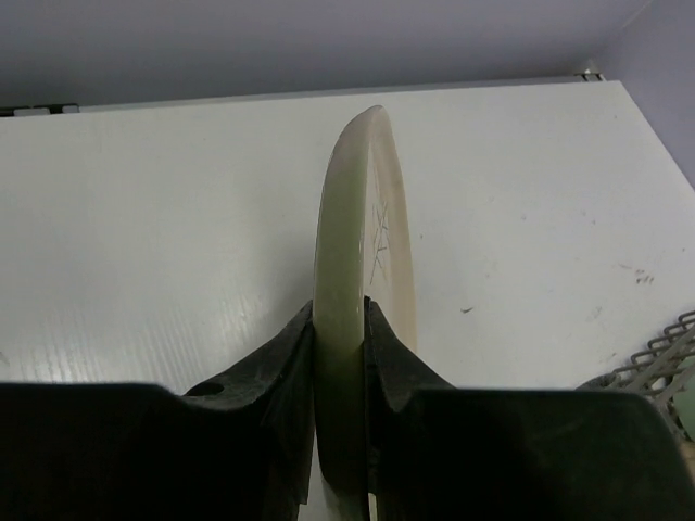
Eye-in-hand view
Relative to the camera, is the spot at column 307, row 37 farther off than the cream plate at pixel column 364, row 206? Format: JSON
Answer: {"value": true}
